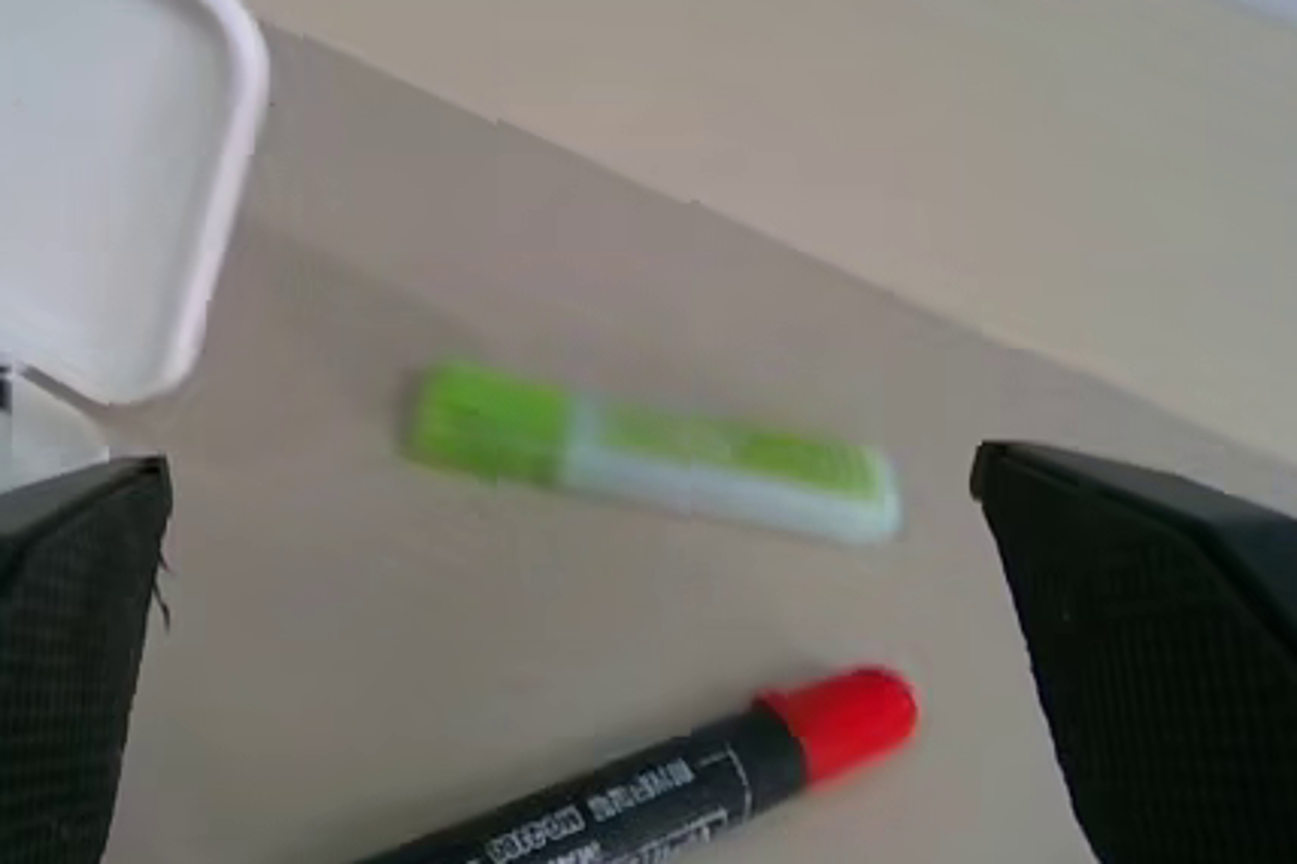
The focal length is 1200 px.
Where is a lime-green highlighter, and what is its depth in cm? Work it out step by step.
Pixel: (653, 453)
Endpoints: (644, 502), (664, 410)
Size in pixels = sqrt((664 - 644)**2 + (502 - 410)**2) = 94 px
True size ~ 2.2 cm
Depth = focal length * true size / size in pixels = 1200 * 2.2 / 94 = 28.1 cm
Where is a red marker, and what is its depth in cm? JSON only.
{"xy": [601, 838], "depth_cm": 20.2}
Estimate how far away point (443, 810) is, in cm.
21.6
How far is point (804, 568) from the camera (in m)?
0.274
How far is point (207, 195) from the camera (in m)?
0.237
